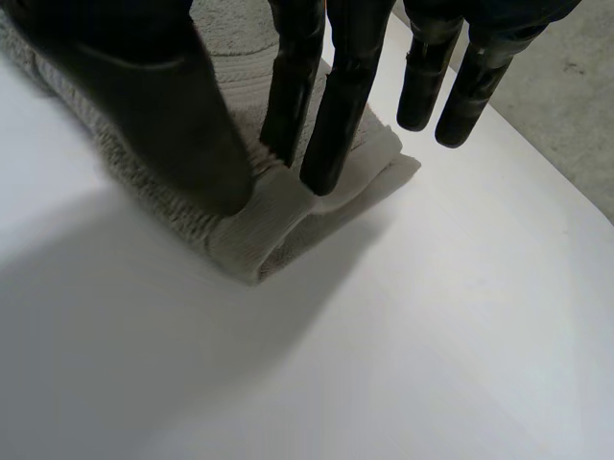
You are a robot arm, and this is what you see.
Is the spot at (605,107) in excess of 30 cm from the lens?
yep

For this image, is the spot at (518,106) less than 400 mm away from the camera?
nope

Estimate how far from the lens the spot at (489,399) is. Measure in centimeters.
The spot at (489,399) sits about 18.4 cm away.

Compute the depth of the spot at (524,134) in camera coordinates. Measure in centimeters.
Looks like 60.2 cm.

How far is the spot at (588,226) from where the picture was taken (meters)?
About 0.476 m from the camera.

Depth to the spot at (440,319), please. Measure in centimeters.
20.0 cm from the camera.

